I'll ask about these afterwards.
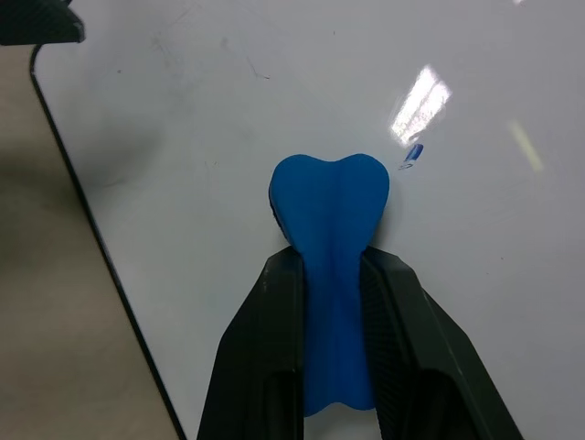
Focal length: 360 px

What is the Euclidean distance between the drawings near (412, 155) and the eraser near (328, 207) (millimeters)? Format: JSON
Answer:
{"answer_mm": 37}
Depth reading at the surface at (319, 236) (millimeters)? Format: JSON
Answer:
{"answer_mm": 93}
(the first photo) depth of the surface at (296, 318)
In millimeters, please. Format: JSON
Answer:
{"answer_mm": 66}
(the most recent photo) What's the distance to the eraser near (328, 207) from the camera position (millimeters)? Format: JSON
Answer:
{"answer_mm": 96}
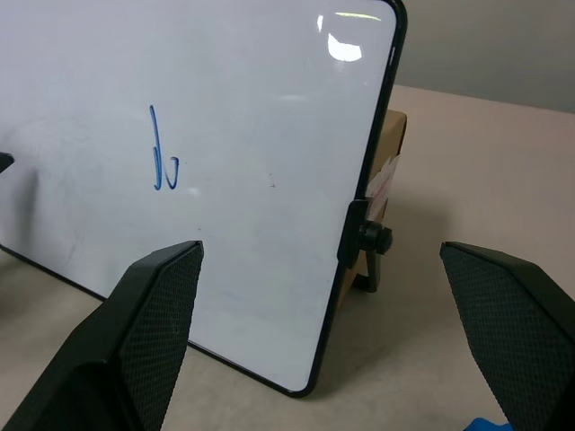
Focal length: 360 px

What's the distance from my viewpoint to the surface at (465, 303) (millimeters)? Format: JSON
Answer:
{"answer_mm": 90}
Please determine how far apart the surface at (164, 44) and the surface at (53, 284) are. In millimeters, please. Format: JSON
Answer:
{"answer_mm": 195}
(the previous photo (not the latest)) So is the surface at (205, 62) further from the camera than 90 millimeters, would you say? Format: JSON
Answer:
{"answer": true}
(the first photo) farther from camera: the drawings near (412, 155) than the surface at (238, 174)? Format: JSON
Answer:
{"answer": false}
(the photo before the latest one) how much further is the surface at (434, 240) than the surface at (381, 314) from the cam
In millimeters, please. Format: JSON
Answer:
{"answer_mm": 37}
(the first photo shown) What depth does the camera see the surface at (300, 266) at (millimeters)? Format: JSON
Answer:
{"answer_mm": 83}
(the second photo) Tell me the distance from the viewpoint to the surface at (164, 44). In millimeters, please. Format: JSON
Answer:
{"answer_mm": 191}
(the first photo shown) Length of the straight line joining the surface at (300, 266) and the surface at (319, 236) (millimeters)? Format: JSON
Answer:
{"answer_mm": 13}
